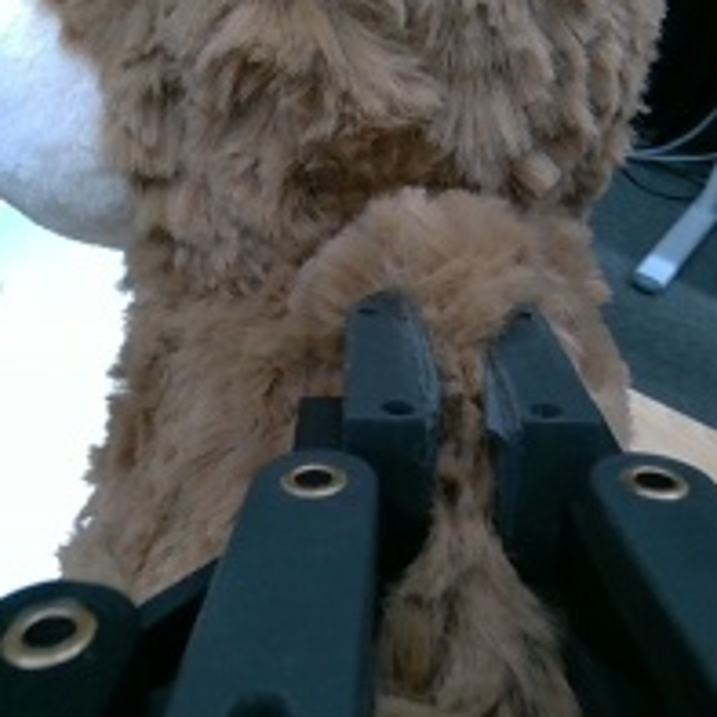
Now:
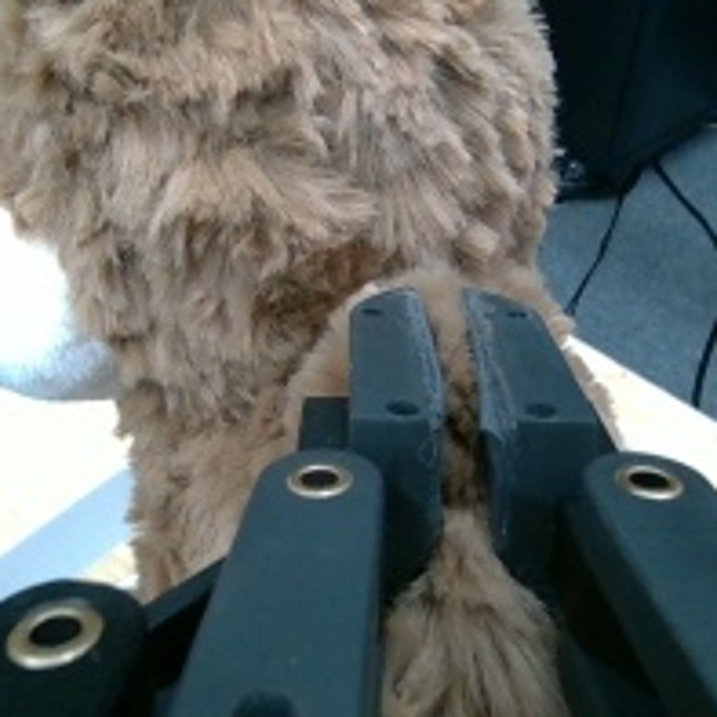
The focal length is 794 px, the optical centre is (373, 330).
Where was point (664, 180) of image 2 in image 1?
hidden
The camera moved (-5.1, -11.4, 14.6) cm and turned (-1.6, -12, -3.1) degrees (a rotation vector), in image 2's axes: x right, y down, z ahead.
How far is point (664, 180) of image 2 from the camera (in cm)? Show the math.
Match in image 1: hidden, so can't triangulate
Depth: about 165.9 cm
